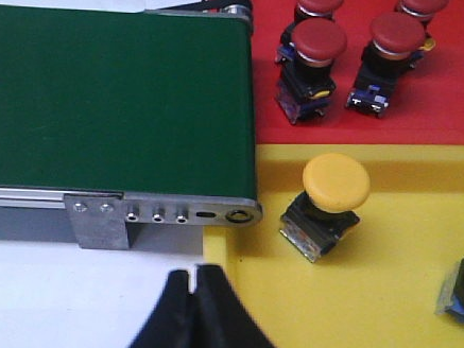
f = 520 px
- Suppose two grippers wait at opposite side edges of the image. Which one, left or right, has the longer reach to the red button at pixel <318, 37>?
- Left
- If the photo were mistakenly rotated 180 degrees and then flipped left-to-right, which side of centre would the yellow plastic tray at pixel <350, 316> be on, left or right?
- Right
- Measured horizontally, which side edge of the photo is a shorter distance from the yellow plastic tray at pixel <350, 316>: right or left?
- Right
